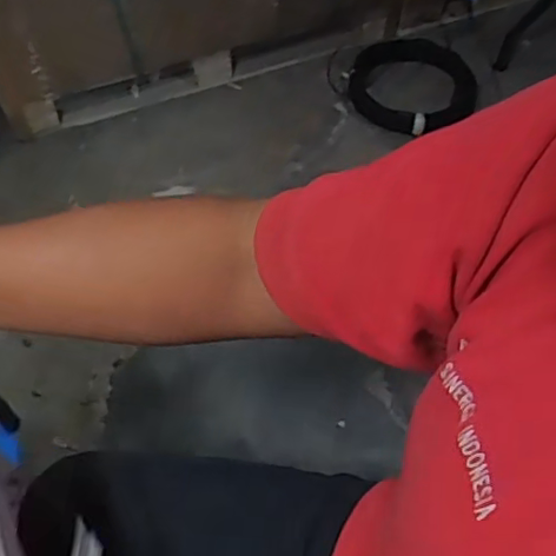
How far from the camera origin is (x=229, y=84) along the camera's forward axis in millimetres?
1782

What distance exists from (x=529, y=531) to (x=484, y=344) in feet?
0.241

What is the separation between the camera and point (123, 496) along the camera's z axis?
0.650 meters

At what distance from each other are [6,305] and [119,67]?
1.320 meters

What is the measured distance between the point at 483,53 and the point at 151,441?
1184 millimetres

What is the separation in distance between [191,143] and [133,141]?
13.2cm

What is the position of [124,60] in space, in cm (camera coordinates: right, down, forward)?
(-35.0, -49.4, 162.3)

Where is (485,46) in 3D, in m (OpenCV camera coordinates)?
(0.494, -0.552, 1.736)

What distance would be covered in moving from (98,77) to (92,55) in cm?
6.7

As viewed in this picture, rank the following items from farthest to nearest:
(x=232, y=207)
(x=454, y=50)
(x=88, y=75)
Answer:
1. (x=454, y=50)
2. (x=88, y=75)
3. (x=232, y=207)

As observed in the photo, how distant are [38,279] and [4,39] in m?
1.214

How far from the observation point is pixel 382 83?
1.714 meters

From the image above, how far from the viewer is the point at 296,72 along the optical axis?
1.809 metres

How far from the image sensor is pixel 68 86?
1606 millimetres

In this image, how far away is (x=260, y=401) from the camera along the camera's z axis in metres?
1.295

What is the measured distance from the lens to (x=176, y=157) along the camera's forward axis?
1.632m

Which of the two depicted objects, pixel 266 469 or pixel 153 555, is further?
pixel 266 469

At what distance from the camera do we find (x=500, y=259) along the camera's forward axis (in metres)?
0.298

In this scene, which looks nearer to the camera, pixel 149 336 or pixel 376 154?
pixel 149 336

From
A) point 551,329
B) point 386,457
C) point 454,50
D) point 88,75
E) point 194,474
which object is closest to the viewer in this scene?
point 551,329

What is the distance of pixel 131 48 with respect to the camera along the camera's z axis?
1.603 m

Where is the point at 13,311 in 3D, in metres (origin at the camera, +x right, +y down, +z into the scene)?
(-0.158, 0.020, 0.427)

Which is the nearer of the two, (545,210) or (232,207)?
(545,210)
